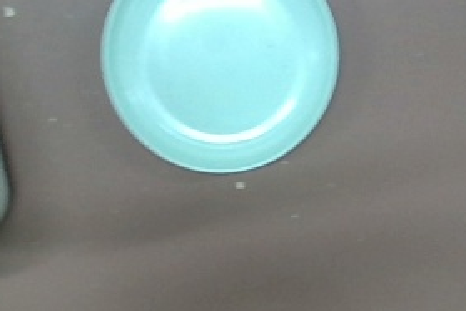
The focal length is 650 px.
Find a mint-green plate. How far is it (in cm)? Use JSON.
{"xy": [219, 35], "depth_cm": 56.4}
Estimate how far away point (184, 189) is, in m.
0.592
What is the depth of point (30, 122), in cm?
57.9
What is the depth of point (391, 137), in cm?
58.8
